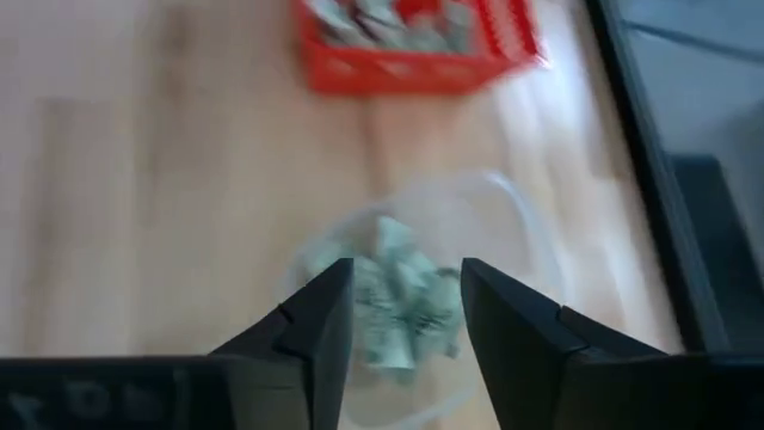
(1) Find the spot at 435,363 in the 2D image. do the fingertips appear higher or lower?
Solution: In the 2D image, the fingertips appear higher than the spot at 435,363.
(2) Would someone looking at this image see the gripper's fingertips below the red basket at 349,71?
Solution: Yes.
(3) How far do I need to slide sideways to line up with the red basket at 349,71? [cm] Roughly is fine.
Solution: Looks like 3 centimeters left.
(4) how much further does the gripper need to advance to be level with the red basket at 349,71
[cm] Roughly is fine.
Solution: Approximately 13 centimeters.
